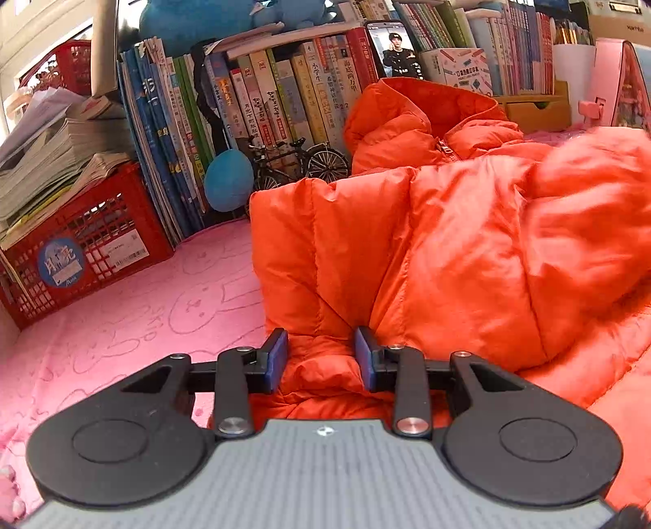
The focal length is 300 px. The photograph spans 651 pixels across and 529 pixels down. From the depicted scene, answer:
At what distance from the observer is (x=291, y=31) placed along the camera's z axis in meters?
0.34

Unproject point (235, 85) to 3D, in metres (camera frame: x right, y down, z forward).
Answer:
(-0.120, -0.241, 0.347)

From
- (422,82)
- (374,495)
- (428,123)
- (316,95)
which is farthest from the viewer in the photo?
(316,95)

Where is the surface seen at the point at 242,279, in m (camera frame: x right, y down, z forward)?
(-0.075, 0.015, 0.273)

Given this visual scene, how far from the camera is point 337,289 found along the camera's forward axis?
145 millimetres

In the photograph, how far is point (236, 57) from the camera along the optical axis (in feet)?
1.08

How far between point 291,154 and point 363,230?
309 mm

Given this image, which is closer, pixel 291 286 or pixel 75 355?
pixel 291 286

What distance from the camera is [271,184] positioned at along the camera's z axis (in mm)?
384

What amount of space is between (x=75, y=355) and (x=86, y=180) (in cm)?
18.5

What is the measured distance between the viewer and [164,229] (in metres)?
0.36

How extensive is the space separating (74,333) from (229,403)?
0.34 meters

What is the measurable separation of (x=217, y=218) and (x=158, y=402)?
362mm

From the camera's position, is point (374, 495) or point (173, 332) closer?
point (374, 495)

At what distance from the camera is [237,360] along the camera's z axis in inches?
3.64

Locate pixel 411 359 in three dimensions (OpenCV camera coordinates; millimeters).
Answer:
(29, 32, 94)

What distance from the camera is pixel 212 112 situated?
34.5 centimetres

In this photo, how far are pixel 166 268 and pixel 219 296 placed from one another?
0.13 m

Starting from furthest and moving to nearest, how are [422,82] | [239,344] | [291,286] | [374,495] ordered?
1. [422,82]
2. [239,344]
3. [291,286]
4. [374,495]

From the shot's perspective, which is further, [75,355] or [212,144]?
[212,144]

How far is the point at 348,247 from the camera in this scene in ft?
0.47

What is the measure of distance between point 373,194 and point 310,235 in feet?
0.12

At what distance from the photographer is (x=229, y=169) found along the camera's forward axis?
35.3cm
